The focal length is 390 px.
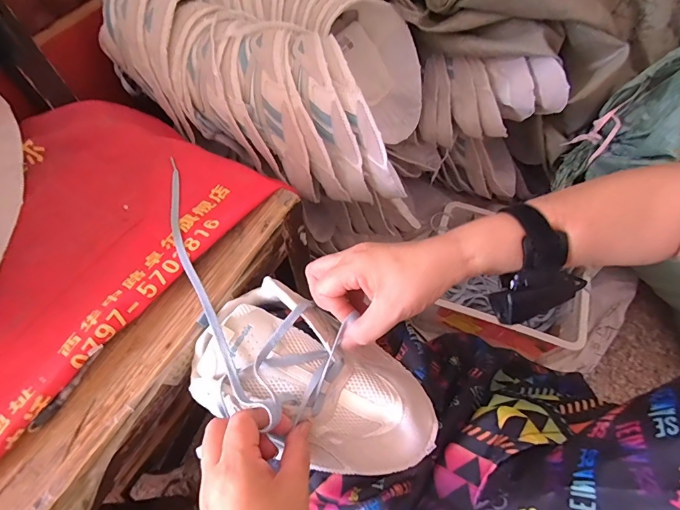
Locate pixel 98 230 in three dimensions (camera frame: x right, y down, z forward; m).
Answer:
(-0.266, -0.027, 0.423)

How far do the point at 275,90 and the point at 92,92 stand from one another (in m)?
0.40

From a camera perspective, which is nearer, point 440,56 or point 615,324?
point 440,56

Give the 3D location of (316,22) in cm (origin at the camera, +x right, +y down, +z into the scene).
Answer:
(-3.5, -34.0, 56.6)

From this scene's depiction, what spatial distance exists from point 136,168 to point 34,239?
0.426 ft

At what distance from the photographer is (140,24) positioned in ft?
1.59

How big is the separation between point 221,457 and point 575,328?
0.67 m

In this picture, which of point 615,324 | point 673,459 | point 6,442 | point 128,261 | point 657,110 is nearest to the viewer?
point 673,459

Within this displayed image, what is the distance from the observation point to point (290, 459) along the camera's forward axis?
28.8cm

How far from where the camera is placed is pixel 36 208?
0.44 meters

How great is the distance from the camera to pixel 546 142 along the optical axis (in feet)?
2.54

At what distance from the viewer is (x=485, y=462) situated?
1.011 ft

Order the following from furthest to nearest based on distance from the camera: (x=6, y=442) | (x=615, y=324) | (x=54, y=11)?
(x=615, y=324) > (x=54, y=11) > (x=6, y=442)

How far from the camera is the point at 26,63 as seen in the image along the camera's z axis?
1.449 ft

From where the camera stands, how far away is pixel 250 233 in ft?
1.41

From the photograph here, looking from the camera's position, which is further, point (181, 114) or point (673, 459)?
point (181, 114)

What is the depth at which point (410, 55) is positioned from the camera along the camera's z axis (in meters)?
0.63

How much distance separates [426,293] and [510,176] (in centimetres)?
68.5

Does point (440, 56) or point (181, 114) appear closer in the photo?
point (181, 114)

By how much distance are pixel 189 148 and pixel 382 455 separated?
0.41 m

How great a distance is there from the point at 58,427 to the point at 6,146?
0.33m

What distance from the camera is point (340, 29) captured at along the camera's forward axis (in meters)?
0.66

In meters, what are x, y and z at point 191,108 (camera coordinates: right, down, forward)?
(-0.205, -0.203, 0.535)
